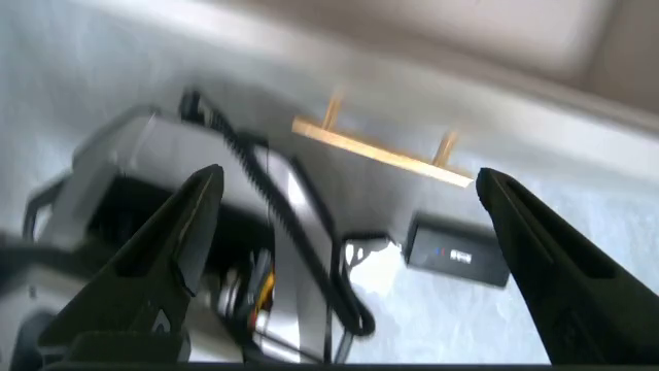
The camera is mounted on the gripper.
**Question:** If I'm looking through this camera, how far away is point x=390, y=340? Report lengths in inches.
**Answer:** 34.2 in

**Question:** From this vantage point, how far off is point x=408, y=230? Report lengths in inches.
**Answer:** 30.4 in

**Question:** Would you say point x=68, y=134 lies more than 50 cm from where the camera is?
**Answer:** yes

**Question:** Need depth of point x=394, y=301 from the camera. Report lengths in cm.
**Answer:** 84.1 cm

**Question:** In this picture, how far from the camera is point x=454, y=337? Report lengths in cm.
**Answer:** 83.5 cm

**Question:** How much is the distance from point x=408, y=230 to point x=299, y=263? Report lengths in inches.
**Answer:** 12.5 in

